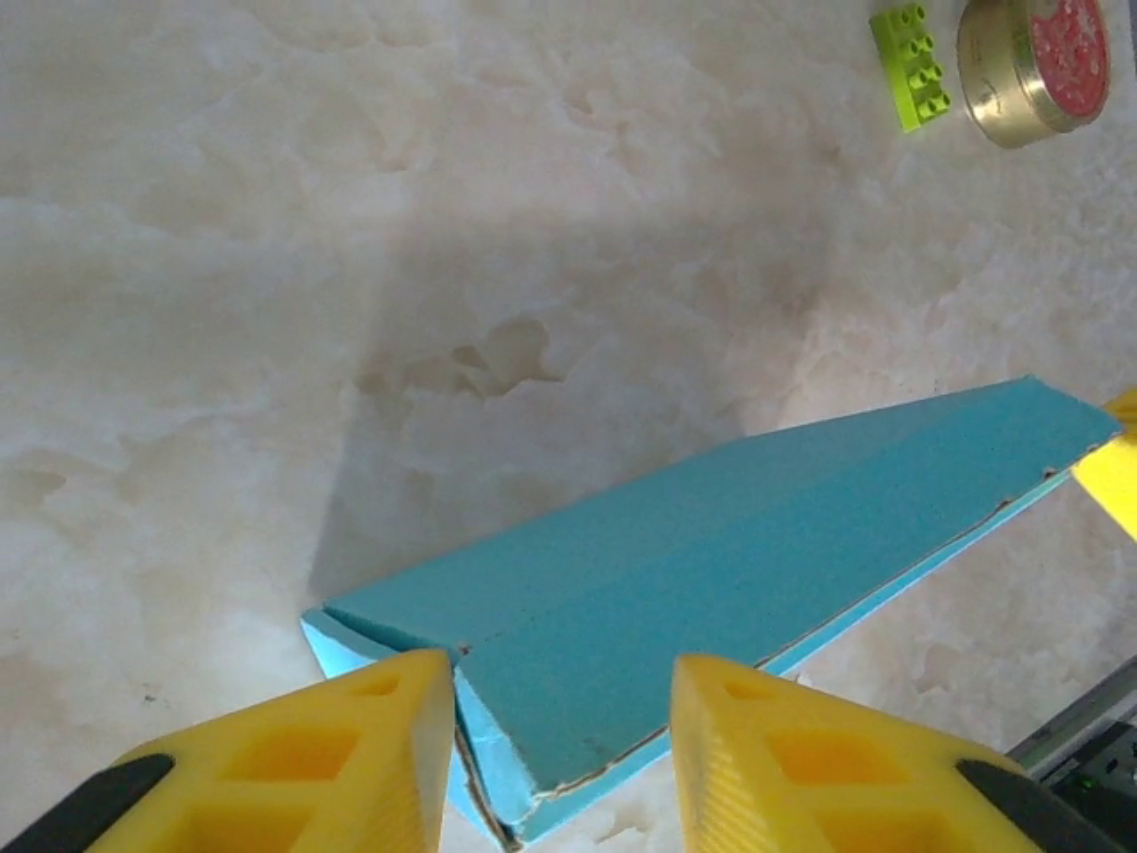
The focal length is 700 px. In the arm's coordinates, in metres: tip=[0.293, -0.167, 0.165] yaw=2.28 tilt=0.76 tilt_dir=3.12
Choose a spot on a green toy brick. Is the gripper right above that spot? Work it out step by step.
Green toy brick: at (906, 45)
Spot straight below the gripper: (307, 571)
Error right in the picture ≈ 0.293 m
Error up in the picture ≈ 0.264 m
Picture right, in the arm's axes = (cos(yaw), sin(yaw)) = (cos(2.28), sin(2.28)) = (-0.651, 0.759)
Picture up, in the arm's axes = (-sin(yaw), cos(yaw)) = (-0.759, -0.651)
Move = error right × picture right + error up × picture up = 0.293 × (-0.651, 0.759) + 0.264 × (-0.759, -0.651) = (-0.391, 0.051) m
Target = tip + move = (0.293, -0.167) + (-0.391, 0.051) = (-0.098, -0.116) m
Distance to move = √((-0.391)² + 0.051²) = 0.394 m
Lined up (within 0.02 m)? 0.394 ≥ 0.02, so no
